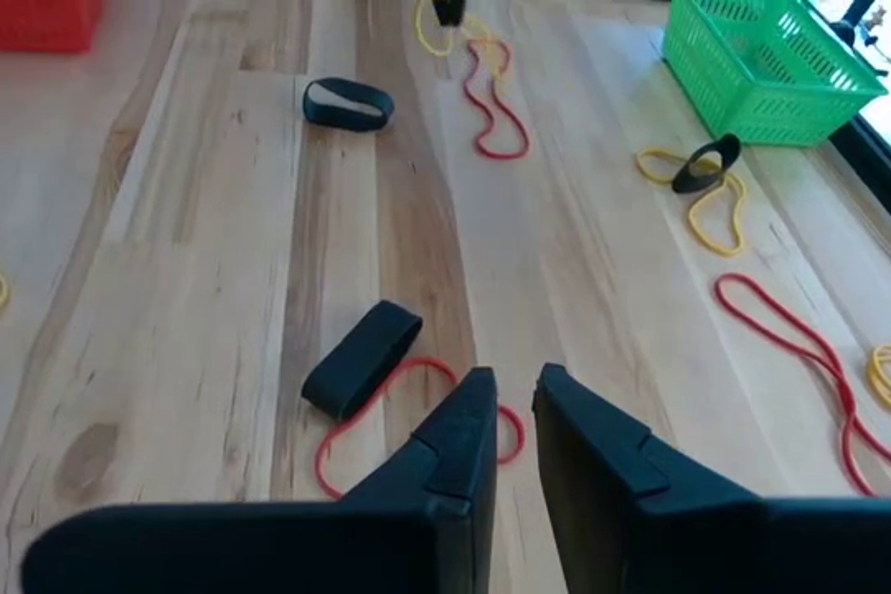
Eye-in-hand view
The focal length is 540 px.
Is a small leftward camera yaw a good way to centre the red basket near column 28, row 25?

yes

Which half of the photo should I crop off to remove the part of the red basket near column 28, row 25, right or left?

left

